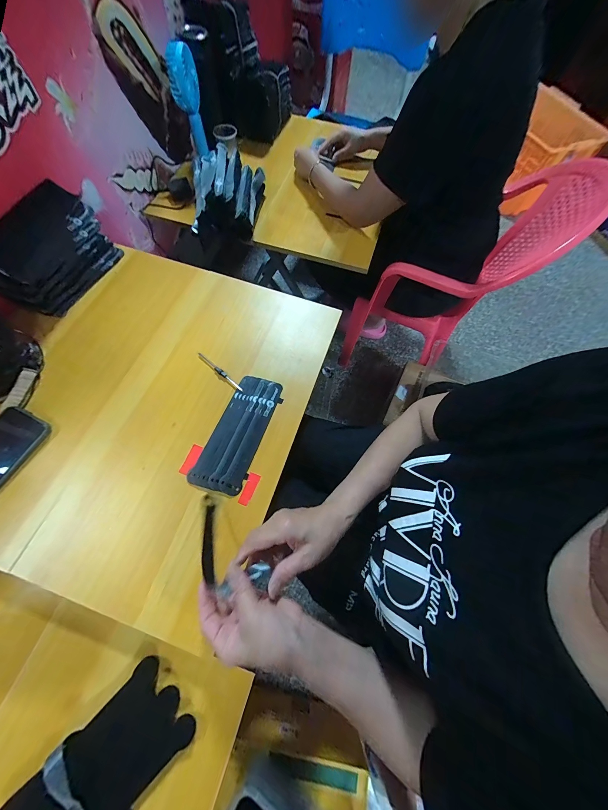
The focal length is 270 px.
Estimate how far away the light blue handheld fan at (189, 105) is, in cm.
64.3
